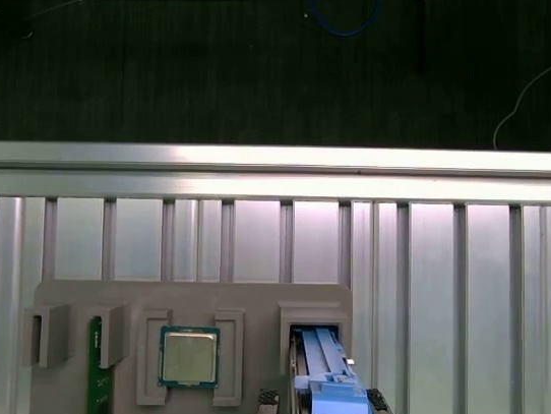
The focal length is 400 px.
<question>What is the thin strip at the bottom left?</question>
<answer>A green circuit board stick.</answer>
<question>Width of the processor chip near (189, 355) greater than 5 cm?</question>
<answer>Nope</answer>
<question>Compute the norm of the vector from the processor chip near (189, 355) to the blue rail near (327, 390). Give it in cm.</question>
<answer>Approximately 13.6 cm.</answer>
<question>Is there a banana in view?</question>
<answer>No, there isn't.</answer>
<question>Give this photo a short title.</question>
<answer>Computer parts in a grey fixture</answer>
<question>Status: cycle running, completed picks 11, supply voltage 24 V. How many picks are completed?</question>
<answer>11 picks are completed.</answer>
